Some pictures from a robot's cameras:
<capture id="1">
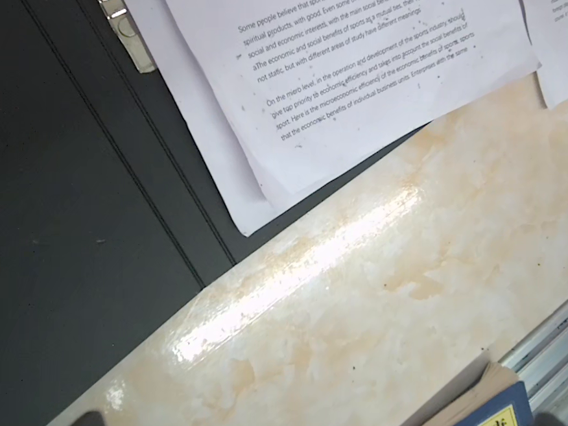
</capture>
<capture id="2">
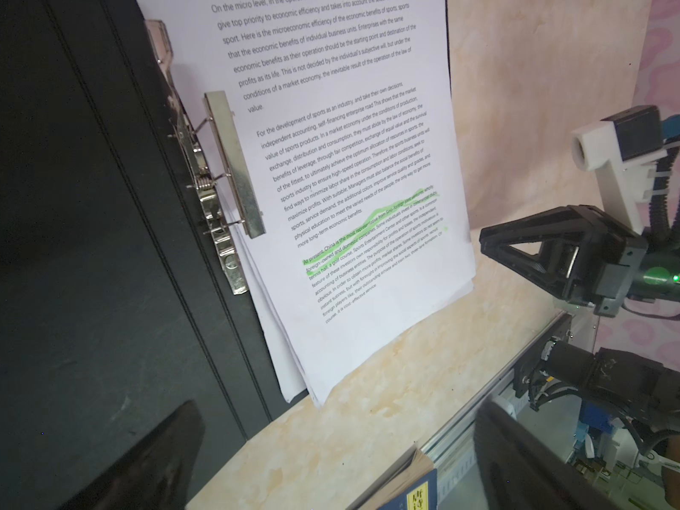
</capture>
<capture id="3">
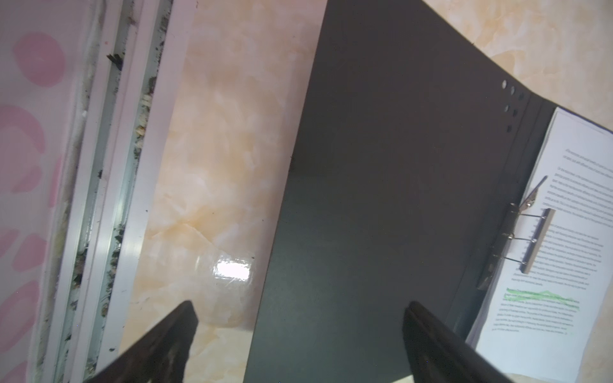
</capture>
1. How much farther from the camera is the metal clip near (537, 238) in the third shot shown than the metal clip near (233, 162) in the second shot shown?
7.6 centimeters
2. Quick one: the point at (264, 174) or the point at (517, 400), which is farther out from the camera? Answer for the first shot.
the point at (517, 400)
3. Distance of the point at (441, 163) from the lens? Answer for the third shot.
roughly 19.1 centimeters
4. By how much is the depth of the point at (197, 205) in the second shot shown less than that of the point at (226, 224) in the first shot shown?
8.1 centimeters
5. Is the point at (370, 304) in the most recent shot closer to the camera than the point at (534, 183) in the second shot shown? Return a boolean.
true
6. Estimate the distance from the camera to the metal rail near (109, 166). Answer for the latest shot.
roughly 17.0 centimeters
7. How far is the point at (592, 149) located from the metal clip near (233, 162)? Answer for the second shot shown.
roughly 26.1 centimeters
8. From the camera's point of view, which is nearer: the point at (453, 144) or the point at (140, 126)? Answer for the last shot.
the point at (140, 126)
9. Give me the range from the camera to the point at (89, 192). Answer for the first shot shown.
roughly 21.5 centimeters
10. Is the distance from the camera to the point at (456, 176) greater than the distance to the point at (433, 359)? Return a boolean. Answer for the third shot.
true
